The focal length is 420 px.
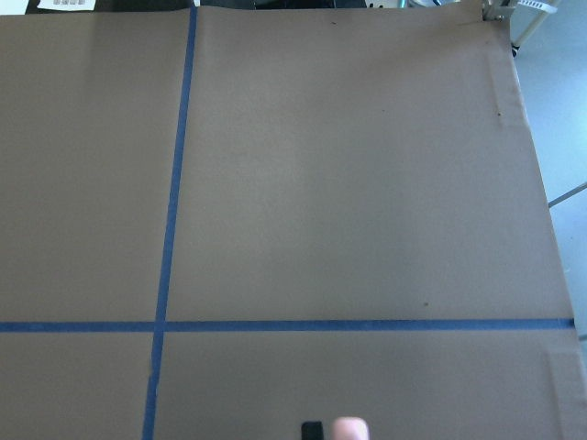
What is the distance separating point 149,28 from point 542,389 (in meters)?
0.59

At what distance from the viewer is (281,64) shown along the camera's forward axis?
1.694ft

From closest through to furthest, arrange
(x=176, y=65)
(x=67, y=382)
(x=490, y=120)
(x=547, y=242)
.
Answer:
(x=67, y=382)
(x=547, y=242)
(x=490, y=120)
(x=176, y=65)

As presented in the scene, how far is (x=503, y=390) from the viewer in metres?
0.39

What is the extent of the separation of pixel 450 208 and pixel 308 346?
20.6 cm

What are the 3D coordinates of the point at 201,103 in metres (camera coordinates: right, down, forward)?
(-0.110, -0.136, 0.498)

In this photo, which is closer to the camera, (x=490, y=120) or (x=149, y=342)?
(x=149, y=342)

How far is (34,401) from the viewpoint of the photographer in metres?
0.39

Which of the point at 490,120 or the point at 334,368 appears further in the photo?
the point at 490,120

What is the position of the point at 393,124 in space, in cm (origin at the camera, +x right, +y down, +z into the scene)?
(11.3, -10.8, 48.5)

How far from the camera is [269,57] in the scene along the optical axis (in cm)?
52.0

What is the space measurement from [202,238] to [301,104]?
194 mm

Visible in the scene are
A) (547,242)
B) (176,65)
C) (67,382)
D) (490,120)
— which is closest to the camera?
(67,382)

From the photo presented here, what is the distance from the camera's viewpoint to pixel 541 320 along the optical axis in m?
0.41

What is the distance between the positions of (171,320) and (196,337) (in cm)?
3.0

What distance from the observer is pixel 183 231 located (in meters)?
0.44

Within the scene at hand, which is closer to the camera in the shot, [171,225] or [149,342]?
[149,342]

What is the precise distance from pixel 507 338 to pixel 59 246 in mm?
455

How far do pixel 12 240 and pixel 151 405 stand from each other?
22.8cm

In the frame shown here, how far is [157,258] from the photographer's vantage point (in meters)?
0.43

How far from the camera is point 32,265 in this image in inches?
16.98

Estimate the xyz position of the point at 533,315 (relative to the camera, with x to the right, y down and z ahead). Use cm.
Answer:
(23.1, 9.4, 40.9)

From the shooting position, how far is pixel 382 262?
42.9 cm
